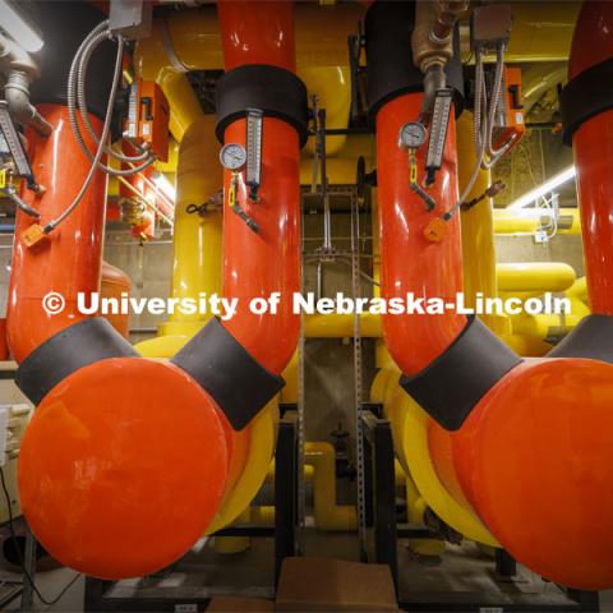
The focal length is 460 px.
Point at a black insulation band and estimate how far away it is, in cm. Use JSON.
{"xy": [69, 355], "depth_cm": 154.6}
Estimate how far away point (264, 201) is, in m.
1.646
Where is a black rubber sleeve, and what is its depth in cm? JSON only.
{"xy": [461, 374], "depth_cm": 145.5}
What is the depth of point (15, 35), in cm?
153.2
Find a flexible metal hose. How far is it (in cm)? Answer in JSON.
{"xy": [102, 141], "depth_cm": 155.0}
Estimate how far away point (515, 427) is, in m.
1.296
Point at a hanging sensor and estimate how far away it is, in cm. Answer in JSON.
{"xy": [438, 133], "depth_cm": 146.7}
